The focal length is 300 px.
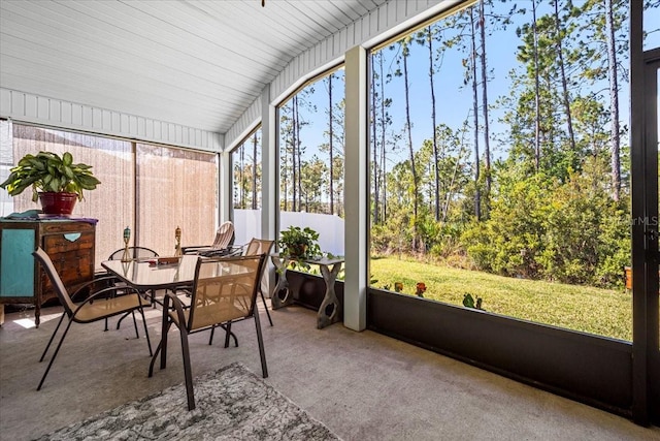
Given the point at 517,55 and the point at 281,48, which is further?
the point at 281,48

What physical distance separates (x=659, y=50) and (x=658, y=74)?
13 cm

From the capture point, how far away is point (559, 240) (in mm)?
2100

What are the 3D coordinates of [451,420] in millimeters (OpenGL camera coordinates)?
(682, -1127, -1715)

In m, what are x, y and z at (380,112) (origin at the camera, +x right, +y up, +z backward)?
(0.51, 1.11, -3.12)

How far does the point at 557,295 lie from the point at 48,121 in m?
5.73

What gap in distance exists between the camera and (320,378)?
216cm

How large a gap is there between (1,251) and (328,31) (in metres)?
4.08

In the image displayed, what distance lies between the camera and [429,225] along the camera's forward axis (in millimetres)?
2799

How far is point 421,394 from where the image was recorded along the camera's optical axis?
1.97m

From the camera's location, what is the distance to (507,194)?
233 cm

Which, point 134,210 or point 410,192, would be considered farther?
point 134,210

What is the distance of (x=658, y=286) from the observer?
1.69 metres

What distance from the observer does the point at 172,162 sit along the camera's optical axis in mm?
5062

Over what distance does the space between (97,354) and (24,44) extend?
10.3 ft

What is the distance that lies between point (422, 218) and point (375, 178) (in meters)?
0.64

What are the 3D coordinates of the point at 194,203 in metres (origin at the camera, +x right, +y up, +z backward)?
(-2.36, 0.29, -5.30)

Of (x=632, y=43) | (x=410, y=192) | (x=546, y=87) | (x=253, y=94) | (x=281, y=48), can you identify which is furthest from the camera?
(x=253, y=94)

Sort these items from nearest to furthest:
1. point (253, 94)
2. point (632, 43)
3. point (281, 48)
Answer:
point (632, 43)
point (281, 48)
point (253, 94)

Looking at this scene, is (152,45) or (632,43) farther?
(152,45)

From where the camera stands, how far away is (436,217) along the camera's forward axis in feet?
9.02

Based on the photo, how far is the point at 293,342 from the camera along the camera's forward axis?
2783 mm

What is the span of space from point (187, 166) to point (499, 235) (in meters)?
4.85
